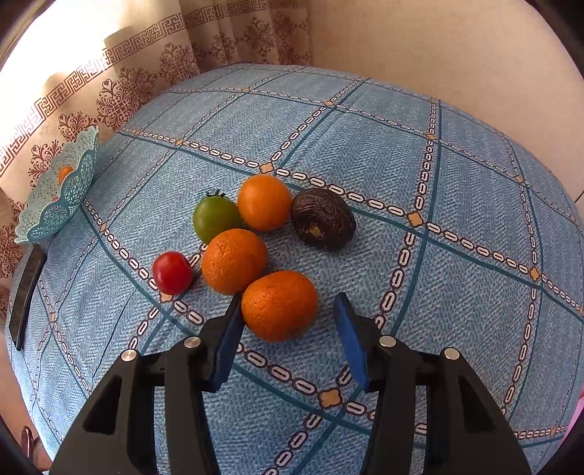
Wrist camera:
1. From which side of the photo should a sideways-moving cover start so that the dark fruit at x=323, y=220 stays visible longer than the green tomato at x=215, y=215, left or right?
Left
2. If you kept only the pixel columns with index above width / 2, would the red tomato at x=171, y=268 still be visible?
No
3. If a visual-servo error is the red tomato at x=171, y=268's pixel position minus the large orange at x=280, y=304's, does the x part of that error point right or left?
Left
